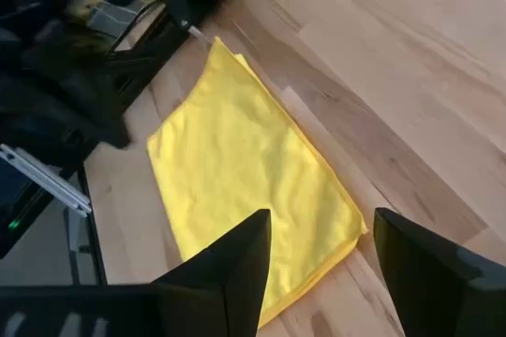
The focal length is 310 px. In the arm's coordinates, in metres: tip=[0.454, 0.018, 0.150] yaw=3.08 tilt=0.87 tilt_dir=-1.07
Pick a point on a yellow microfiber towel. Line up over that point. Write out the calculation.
Yellow microfiber towel: pixel (238, 163)
Where the gripper would land: (417, 251)
Error right in the picture ≈ -0.179 m
Error up in the picture ≈ 0.102 m
Picture right, in the arm's axes = (cos(yaw), sin(yaw)) = (cos(3.08), sin(3.08)) = (-0.998, 0.062)
Picture up, in the arm's axes = (-sin(yaw), cos(yaw)) = (-0.062, -0.998)
Move = error right * picture right + error up * picture up = -0.179 * (-0.998, 0.062) + 0.102 * (-0.062, -0.998) = (0.172, -0.113) m
Target = tip + move = (0.454, 0.018) + (0.172, -0.113) = (0.626, -0.095) m
Distance to move = sqrt(0.172^2 + (-0.113)^2) = 0.206 m
Lined up to begin with (within 0.02 m)? 0.206 >= 0.02, so no
